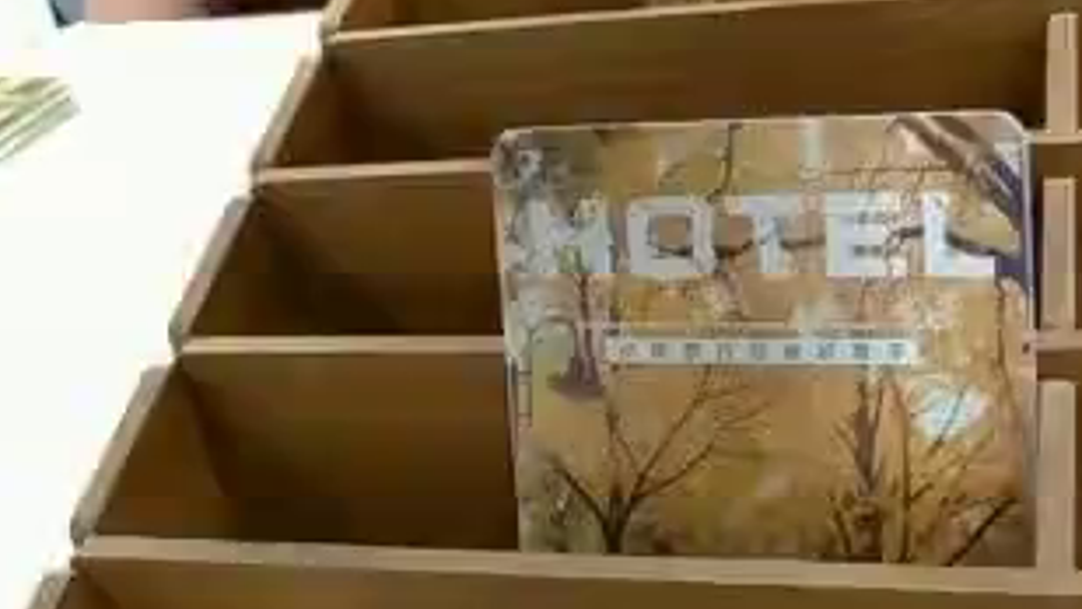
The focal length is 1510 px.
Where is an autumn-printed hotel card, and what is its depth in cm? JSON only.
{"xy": [761, 267], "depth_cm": 14.6}
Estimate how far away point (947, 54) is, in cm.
17.7
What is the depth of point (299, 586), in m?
0.142
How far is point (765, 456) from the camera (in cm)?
14.8
